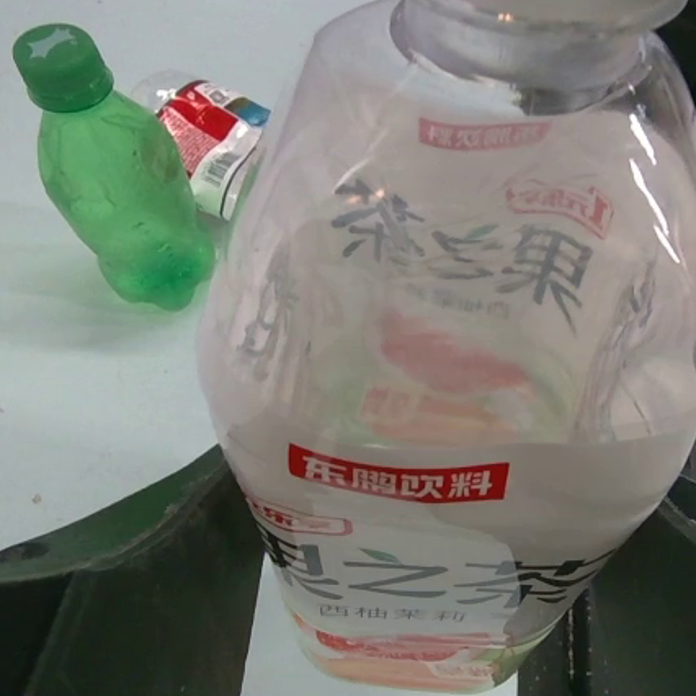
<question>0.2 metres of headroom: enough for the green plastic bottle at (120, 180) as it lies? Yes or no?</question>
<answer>Yes</answer>
